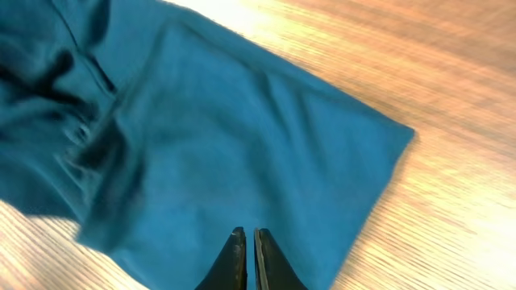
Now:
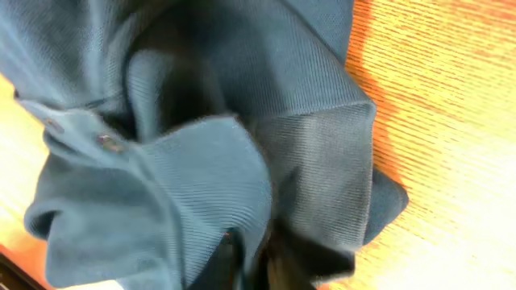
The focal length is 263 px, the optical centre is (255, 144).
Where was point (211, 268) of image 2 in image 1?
on the gripper
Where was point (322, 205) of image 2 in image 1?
out of view
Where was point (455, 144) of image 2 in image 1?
[496, 266]
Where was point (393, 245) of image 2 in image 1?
out of view
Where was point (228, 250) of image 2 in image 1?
on the gripper
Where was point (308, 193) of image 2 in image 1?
out of view
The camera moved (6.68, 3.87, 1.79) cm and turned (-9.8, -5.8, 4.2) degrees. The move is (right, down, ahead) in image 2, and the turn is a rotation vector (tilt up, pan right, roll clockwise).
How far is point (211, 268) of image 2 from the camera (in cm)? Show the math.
Same point in image 1: it moves with the camera, so can't triangulate
Depth by eye ≈ 6.3 cm
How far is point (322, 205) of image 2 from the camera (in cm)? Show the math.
Same point in image 1: out of view, so can't triangulate
Depth by eye ≈ 13.1 cm
